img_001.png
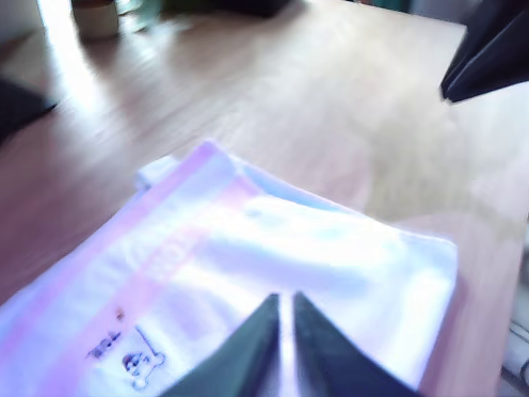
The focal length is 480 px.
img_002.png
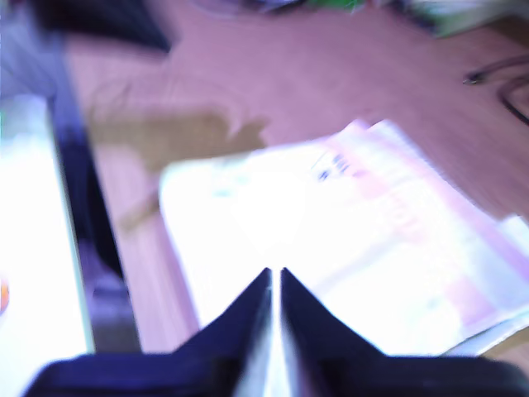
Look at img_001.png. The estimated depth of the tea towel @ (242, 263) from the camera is 0.342 m.
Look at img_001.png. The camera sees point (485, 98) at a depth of 0.529 m.
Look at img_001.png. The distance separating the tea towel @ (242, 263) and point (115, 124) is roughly 0.220 m.
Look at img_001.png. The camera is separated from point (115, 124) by 0.475 m.
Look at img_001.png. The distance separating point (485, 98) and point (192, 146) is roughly 0.325 m.
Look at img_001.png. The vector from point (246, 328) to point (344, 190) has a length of 0.309 m.
